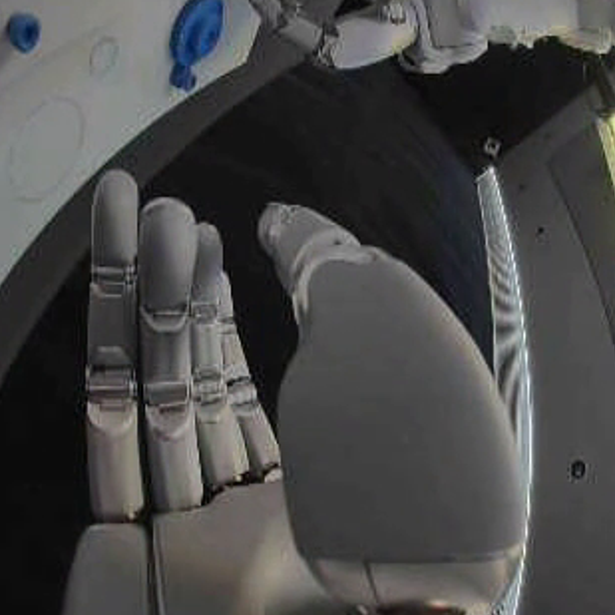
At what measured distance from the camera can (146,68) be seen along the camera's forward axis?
6.35 inches

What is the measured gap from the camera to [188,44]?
0.580 feet

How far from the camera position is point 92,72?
113mm

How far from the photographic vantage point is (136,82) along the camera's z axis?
0.16 m

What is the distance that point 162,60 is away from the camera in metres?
0.17

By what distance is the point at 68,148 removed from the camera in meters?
0.13
